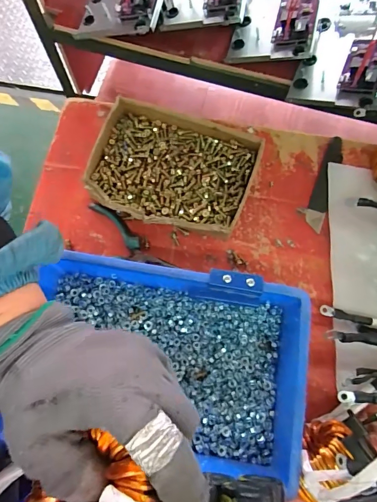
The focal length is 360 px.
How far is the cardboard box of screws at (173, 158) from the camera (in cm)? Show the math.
Opposite edges: (91, 150), (248, 193)
Physical size across the line of sight ≈ 22.3 cm
Size in the image = √((248 - 91)² + (193 - 150)²) = 163 px
Distance from the camera = focal length × physical size / size in the image = 360 × 22.3 / 163 = 49.3 cm
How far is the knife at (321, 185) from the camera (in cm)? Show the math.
Opposite edges: (340, 137), (310, 227)
Physical size across the line of sight ≈ 13.4 cm
Size in the image = √((340 - 310)² + (227 - 137)²) = 95 px
Distance from the camera = focal length × physical size / size in the image = 360 × 13.4 / 95 = 50.8 cm
